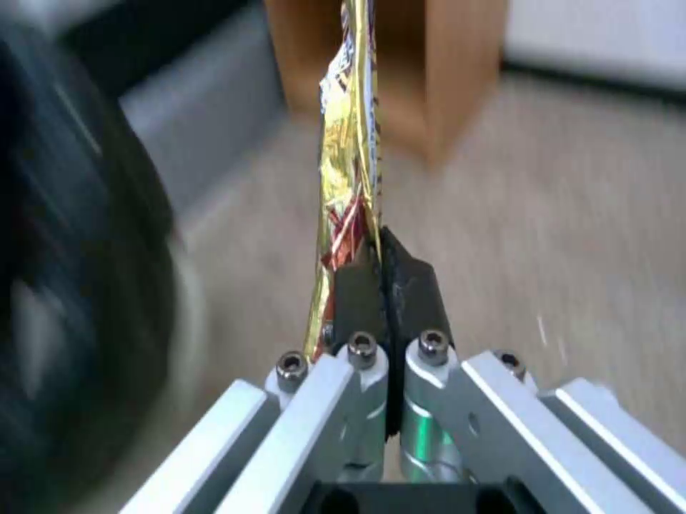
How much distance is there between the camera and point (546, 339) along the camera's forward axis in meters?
0.468

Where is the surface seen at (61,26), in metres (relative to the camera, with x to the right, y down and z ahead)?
(-0.413, -0.253, 0.509)

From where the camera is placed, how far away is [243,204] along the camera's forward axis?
0.745 meters

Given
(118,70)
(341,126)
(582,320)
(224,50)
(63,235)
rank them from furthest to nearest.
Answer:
(224,50)
(118,70)
(582,320)
(63,235)
(341,126)

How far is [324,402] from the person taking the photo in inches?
2.94

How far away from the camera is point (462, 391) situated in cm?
8.1

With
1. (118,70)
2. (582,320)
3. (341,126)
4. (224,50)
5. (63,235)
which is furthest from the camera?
(224,50)

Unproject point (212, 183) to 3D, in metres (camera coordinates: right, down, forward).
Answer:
(-0.278, -0.117, 0.738)

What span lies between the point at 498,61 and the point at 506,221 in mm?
330

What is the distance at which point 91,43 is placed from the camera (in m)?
0.557

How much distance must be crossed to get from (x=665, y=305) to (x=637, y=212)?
0.141m

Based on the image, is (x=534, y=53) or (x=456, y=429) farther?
(x=534, y=53)

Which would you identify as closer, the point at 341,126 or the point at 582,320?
the point at 341,126

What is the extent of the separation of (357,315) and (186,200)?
0.681m

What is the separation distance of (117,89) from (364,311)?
67.8 centimetres

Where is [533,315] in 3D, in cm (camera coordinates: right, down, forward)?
(26.7, 6.2, 49.1)

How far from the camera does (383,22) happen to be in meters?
0.930

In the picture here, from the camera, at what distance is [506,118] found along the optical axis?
744mm

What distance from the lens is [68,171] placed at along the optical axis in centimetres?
18.5

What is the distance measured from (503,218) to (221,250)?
1.706 feet

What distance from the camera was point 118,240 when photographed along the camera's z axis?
0.201 meters

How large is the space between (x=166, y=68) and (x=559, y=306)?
2.388 ft

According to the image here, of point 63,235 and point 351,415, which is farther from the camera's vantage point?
point 63,235
